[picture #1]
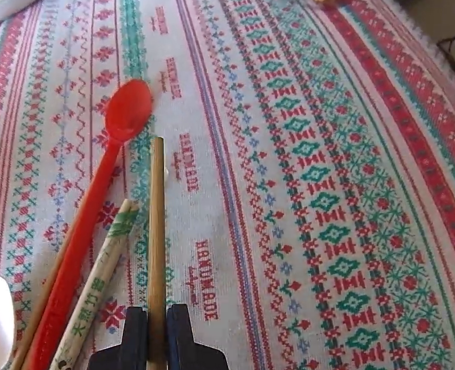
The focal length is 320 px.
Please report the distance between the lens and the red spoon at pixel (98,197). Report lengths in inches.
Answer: Around 8.0in.
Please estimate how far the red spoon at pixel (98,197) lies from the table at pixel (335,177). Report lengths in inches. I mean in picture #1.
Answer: Around 5.2in.
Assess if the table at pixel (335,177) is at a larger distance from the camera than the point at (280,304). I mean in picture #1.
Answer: Yes.
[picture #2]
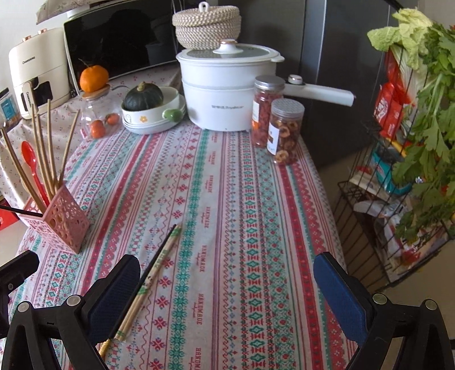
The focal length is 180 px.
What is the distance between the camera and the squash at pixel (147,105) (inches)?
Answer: Around 17.6in.
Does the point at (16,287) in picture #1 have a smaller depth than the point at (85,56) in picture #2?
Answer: Yes.
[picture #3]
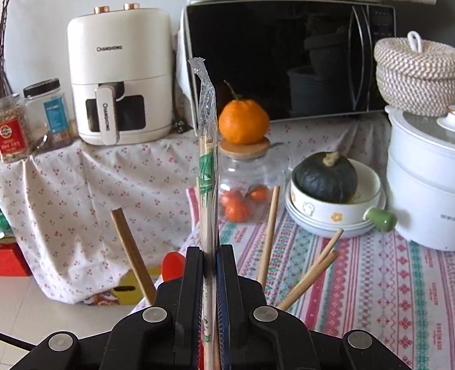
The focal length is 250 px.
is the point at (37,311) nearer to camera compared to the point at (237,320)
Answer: No.
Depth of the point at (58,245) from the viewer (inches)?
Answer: Around 25.1in.
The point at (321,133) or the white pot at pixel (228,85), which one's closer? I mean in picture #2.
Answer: The white pot at pixel (228,85).
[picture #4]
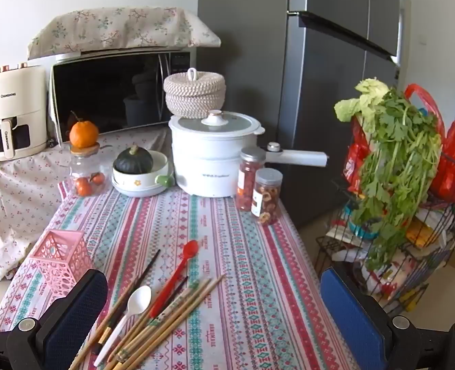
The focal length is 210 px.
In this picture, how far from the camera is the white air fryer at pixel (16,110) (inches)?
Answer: Around 21.5in.
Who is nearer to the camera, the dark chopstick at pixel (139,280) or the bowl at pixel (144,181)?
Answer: The dark chopstick.
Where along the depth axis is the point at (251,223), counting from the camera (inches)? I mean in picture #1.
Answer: Around 7.7in.
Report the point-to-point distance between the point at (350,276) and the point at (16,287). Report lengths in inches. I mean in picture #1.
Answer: Around 7.1in.
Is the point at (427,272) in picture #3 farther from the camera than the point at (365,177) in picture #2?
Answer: No.
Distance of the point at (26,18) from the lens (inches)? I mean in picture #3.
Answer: Around 25.9in.
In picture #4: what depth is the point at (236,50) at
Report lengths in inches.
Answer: Around 33.8in.
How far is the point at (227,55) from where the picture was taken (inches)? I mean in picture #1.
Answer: Around 10.3in.
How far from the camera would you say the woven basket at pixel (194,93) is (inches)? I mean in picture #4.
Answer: Around 23.8in.
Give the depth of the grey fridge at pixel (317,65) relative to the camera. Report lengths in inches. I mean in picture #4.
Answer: Around 27.3in.
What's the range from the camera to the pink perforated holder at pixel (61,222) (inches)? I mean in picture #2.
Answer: Around 9.4in.
